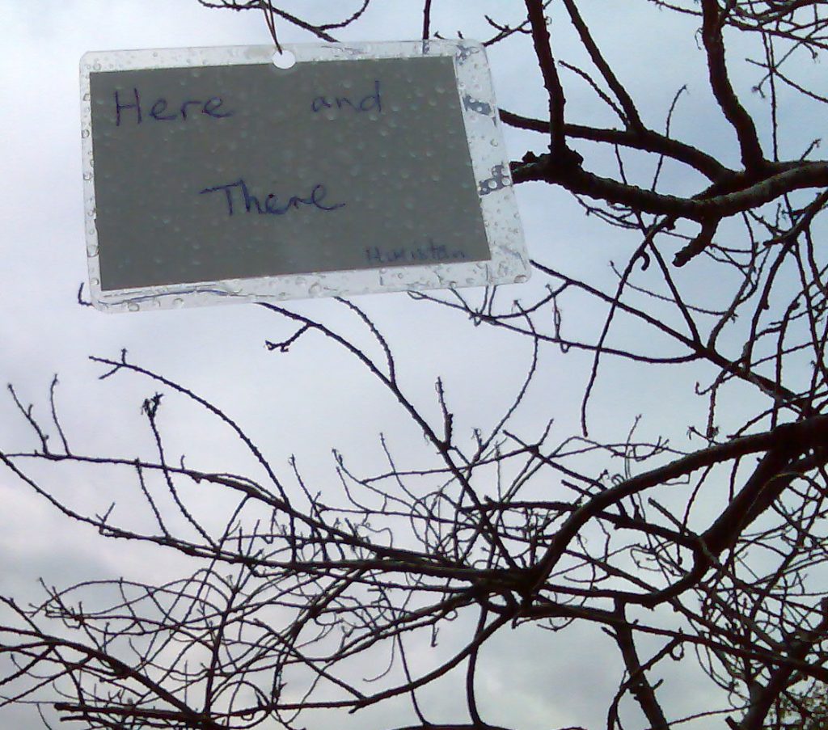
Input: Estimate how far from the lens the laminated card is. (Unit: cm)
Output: 35.5
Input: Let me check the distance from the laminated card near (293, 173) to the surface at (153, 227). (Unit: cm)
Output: 3.8
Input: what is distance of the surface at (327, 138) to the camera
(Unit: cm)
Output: 36.2
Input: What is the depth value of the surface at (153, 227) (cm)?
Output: 34.6
